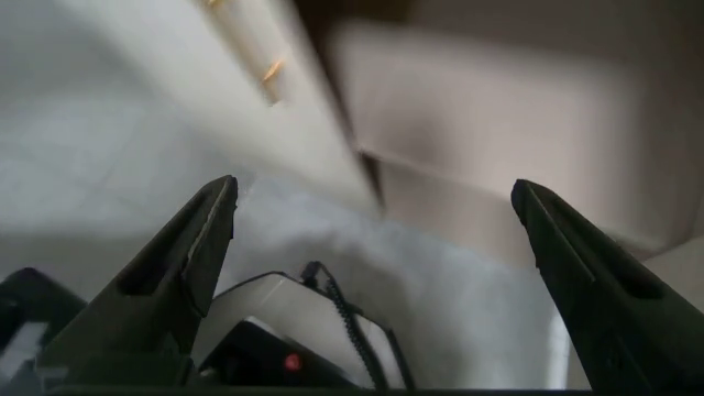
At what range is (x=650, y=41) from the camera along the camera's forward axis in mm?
487

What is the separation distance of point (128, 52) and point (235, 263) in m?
0.599

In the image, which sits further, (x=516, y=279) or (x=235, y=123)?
(x=516, y=279)

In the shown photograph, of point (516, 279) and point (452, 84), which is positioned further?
point (516, 279)

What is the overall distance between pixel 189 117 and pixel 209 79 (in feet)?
0.835

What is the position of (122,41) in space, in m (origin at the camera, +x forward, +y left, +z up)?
(0.468, 0.299, 0.203)

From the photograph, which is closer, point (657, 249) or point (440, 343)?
point (657, 249)

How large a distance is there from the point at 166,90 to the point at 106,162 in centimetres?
19.0

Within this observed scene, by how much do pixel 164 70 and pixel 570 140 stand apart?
1.807 ft

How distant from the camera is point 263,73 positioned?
35.1cm

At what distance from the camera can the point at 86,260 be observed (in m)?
0.690

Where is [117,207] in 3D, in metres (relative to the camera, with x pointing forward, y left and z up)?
(0.703, 0.459, -0.020)

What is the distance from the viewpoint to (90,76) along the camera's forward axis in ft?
1.893

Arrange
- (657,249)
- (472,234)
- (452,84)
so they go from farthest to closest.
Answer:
(472,234), (452,84), (657,249)

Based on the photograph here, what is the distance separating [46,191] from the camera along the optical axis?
1.933ft

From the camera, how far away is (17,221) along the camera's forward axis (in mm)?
571

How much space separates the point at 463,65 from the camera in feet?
1.792

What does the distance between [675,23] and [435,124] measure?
0.341 m

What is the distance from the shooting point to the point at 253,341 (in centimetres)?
64.6

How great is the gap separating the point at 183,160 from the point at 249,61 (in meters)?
0.533

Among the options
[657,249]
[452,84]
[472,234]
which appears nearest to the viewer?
[657,249]

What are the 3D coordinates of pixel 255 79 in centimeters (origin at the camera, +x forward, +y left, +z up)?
(35.8, 9.5, 11.6)

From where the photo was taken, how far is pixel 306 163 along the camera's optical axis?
60.3 centimetres
